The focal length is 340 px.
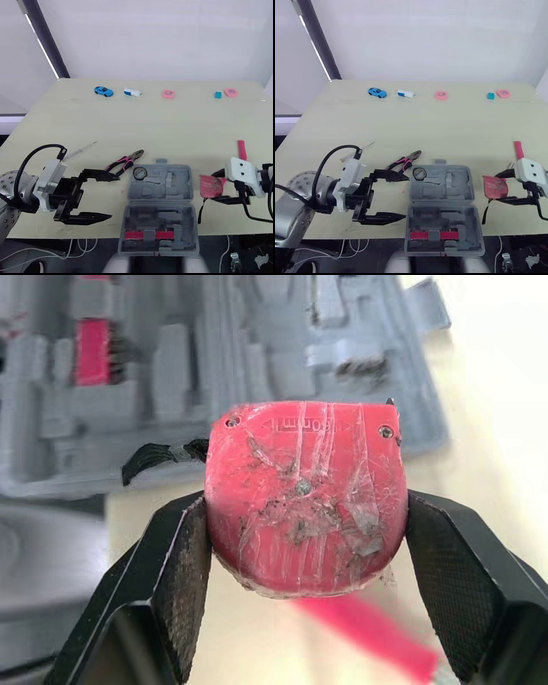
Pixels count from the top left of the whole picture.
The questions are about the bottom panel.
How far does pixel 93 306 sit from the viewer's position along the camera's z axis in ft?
0.650

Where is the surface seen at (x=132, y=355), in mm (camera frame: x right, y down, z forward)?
(-84, -74, 199)

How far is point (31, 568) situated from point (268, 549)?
26.6cm

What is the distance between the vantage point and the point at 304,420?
0.316ft

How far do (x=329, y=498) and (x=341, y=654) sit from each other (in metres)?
0.116

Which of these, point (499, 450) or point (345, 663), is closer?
point (345, 663)

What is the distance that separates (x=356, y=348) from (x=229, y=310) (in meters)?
0.083

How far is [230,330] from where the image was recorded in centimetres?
20.5

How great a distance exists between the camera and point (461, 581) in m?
0.066

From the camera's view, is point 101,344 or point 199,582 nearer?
point 199,582

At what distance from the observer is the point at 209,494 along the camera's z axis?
9.2cm

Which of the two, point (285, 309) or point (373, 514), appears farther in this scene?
point (285, 309)

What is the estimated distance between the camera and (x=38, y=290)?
0.202 m

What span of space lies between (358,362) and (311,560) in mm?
162

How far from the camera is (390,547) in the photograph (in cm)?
8.6

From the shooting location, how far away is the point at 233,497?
89mm

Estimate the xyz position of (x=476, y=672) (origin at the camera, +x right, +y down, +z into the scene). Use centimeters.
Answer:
(3.9, 3.7, 6.2)

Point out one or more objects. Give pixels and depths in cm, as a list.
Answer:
- red tape measure (305, 497): 8.7 cm
